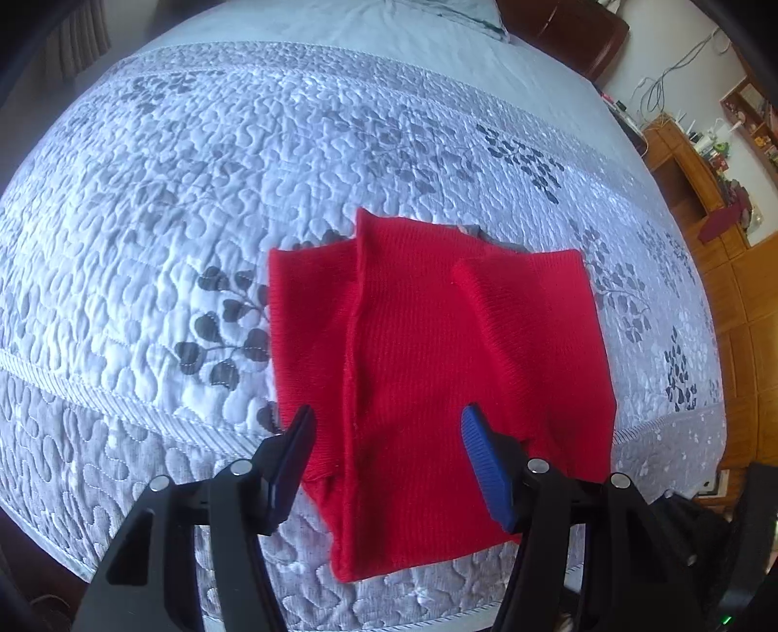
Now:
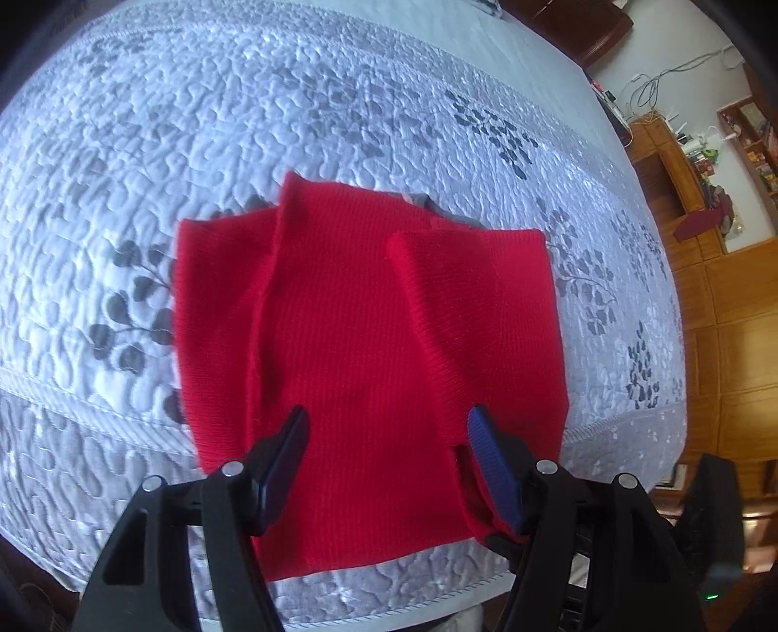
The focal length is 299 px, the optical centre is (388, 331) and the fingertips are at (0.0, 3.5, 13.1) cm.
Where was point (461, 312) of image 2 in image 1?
[520, 326]
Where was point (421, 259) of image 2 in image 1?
[483, 282]
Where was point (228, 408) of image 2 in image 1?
[326, 416]
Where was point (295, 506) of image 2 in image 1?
[384, 506]
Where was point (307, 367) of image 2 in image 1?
[394, 378]
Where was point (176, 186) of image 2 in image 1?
[254, 220]
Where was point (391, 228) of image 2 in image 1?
[453, 256]
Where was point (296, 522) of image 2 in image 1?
[384, 521]
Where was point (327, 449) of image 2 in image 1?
[413, 452]
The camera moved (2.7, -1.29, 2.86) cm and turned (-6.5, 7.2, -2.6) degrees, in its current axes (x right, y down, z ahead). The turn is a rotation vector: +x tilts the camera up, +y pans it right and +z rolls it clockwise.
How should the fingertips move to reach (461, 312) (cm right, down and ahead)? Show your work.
In image 1: (520, 326)
Lens distortion: too large to triangulate
Estimated depth ≈ 20.7 cm
Right of the camera = (x − centre x) × depth / focal length = (461 − 388) × 20.7 / 299 = 5.1 cm
Down from the camera = (y − centre y) × depth / focal length = (312 − 331) × 20.7 / 299 = -1.3 cm
Offset = (right, down, depth) − fingertips = (5.1, -1.3, 20.7) − (0.0, 3.5, 13.1) = (5.1, -4.8, 7.6) cm
Is that point where the fingertips would close? no
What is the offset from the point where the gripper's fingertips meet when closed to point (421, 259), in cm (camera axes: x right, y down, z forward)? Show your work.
In image 1: (483, 282)
Lens distortion: too large to triangulate
Estimated depth ≈ 20.5 cm
Right of the camera = (x − centre x) × depth / focal length = (421 − 388) × 20.5 / 299 = 2.3 cm
Down from the camera = (y − centre y) × depth / focal length = (259 − 331) × 20.5 / 299 = -4.9 cm
Offset = (right, down, depth) − fingertips = (2.3, -4.9, 20.5) − (0.0, 3.5, 13.1) = (2.3, -8.4, 7.4) cm
Is that point where the fingertips would close? no
